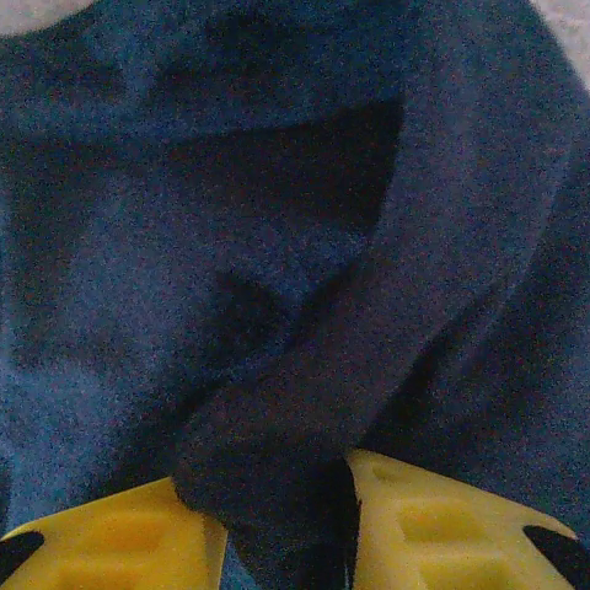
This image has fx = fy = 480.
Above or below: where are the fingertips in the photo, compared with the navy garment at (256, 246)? below
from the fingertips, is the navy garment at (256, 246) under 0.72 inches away no
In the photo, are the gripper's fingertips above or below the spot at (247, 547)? above
